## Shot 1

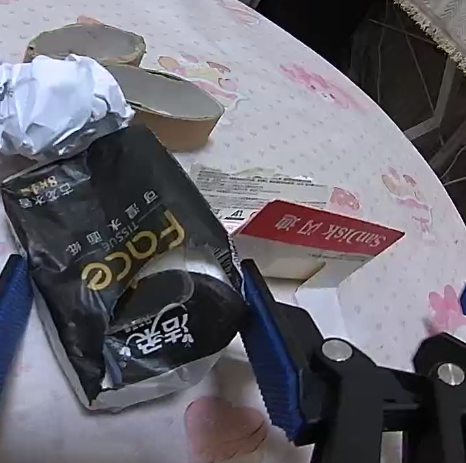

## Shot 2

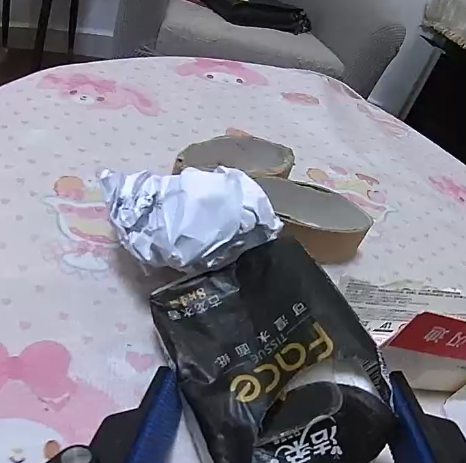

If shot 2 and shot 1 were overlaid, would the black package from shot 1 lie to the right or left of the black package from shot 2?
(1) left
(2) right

1

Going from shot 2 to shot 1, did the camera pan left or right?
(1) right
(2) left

1

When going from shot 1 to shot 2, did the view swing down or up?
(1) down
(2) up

2

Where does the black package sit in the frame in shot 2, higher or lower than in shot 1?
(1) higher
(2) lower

2

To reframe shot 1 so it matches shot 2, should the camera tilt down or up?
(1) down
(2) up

2

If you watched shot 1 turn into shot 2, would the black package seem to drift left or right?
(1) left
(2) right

2

